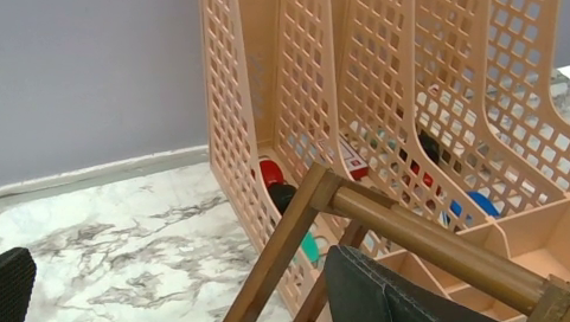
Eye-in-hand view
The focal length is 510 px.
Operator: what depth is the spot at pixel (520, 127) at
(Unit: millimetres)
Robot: 622mm
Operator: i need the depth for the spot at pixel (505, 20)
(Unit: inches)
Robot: 23.8in
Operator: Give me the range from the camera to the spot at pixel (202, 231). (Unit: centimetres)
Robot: 53.9cm
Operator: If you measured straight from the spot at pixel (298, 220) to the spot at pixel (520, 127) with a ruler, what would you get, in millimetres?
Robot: 447mm
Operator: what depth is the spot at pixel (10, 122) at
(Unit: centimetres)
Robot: 53.1cm
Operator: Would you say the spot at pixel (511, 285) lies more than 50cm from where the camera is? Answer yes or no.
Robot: No
